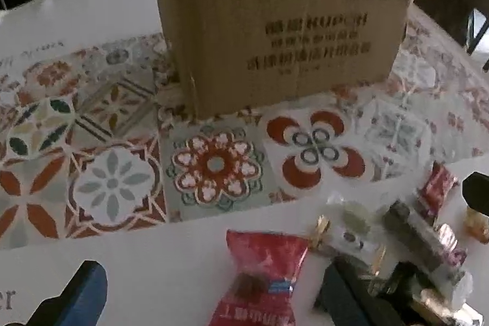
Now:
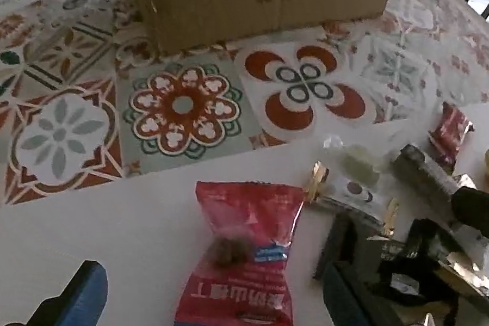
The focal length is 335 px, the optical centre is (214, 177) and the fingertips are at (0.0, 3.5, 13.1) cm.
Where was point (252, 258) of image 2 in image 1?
[267, 290]
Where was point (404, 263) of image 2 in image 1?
[385, 297]
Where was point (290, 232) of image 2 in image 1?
[296, 270]
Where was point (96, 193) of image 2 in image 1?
[145, 234]
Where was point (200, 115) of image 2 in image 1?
[230, 173]
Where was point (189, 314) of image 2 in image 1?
out of view
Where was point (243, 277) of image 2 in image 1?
[259, 304]
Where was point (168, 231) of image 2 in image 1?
[203, 268]
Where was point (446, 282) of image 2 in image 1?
[419, 314]
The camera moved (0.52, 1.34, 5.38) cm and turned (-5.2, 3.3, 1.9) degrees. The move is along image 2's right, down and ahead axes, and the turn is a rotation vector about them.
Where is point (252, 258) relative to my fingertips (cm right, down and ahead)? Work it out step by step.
Same point in image 1: (267, 290)
Lens distortion: small
Without the rotation = (267, 290) rotated by (5.2, -3.3, -1.9) degrees = (249, 255)
Parallax in x = 249 - 252 = -3 px, too small to triangulate
Depth by eye ≈ 15.0 cm
Right of the camera = (x - centre x) * depth / focal length = (252 - 214) * 15.0 / 335 = 1.7 cm
Down from the camera = (y - centre y) * depth / focal length = (258 - 177) * 15.0 / 335 = 3.6 cm
Offset = (right, down, depth) - fingertips = (1.7, 3.6, 15.0) - (0.0, 3.5, 13.1) = (1.7, 0.1, 1.9) cm
Would closing now pinch that exact spot? no
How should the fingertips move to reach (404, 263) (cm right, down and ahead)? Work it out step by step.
Same point in image 1: (385, 297)
Lens distortion: too large to triangulate
Depth by eye ≈ 15.2 cm
Right of the camera ≈ 10.0 cm
Down from the camera ≈ 4.5 cm
Offset = (right, down, depth) - fingertips = (10.0, 4.5, 15.2) - (0.0, 3.5, 13.1) = (10.0, 1.0, 2.1) cm
Would closing now pinch that exact spot? no
